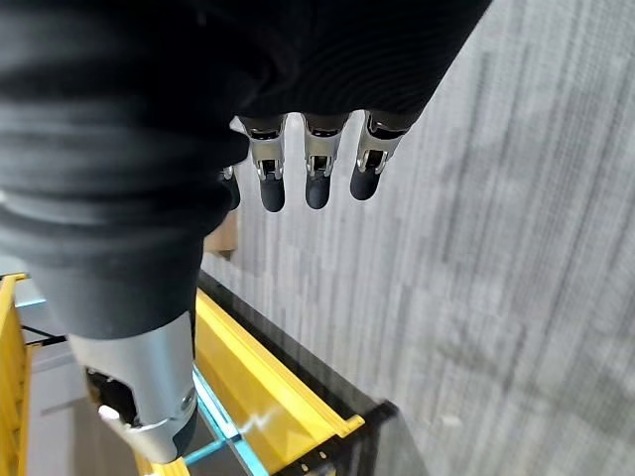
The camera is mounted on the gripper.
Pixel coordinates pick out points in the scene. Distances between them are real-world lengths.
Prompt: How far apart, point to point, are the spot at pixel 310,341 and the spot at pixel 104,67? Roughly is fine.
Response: 97 centimeters

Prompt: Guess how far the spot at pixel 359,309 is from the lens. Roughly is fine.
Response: 79 centimeters

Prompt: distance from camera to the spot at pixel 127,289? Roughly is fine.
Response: 6 centimeters

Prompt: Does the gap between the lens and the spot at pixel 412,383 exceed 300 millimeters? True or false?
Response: True

